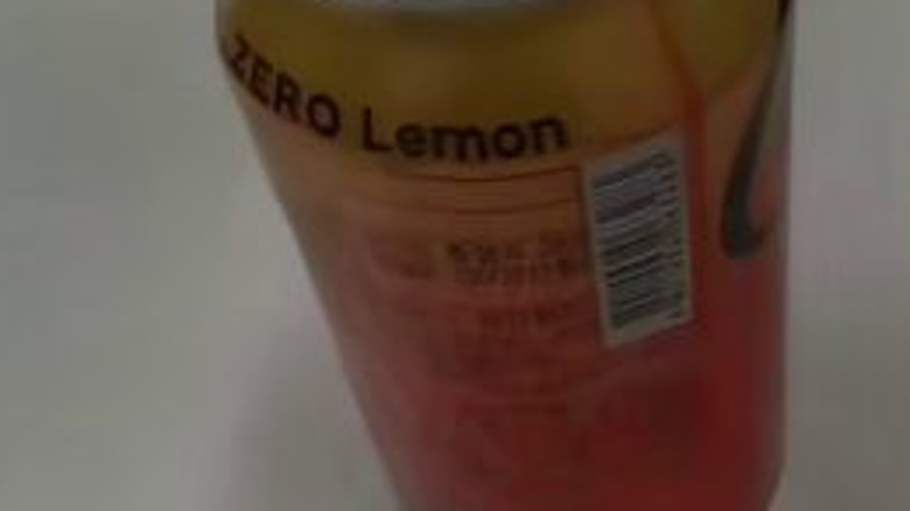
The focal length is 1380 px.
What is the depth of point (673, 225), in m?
0.151
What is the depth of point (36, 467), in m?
0.247
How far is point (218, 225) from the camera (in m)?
0.283
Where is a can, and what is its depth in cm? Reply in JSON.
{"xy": [519, 68], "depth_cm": 13.3}
